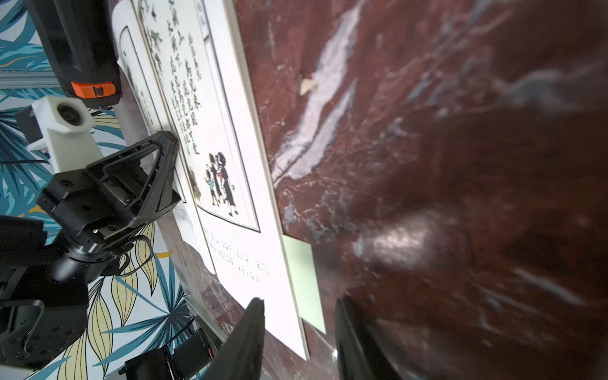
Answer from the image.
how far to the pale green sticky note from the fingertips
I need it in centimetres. 2 cm
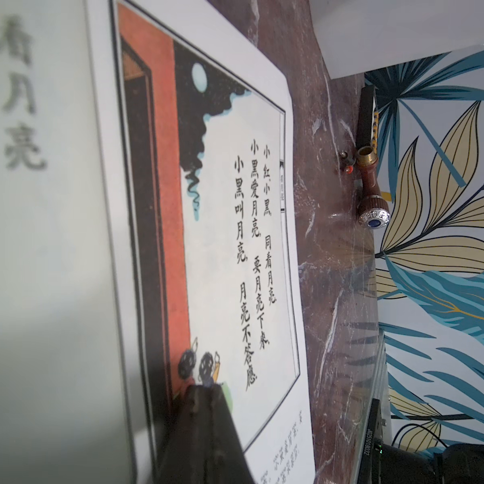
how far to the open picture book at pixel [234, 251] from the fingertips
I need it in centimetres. 6 cm
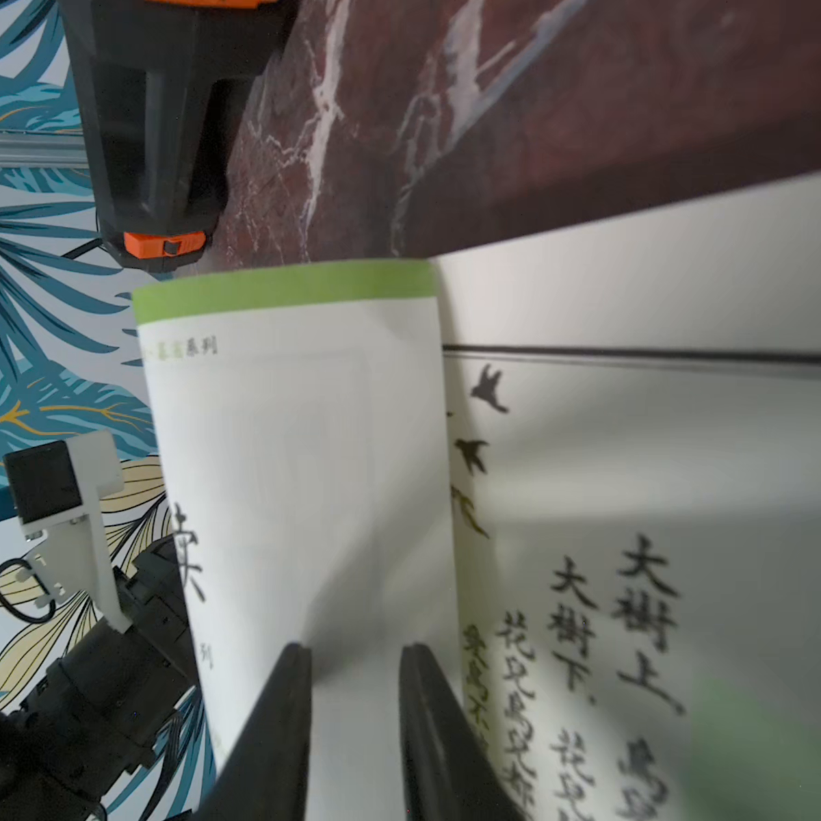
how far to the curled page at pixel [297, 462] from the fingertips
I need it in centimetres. 4 cm
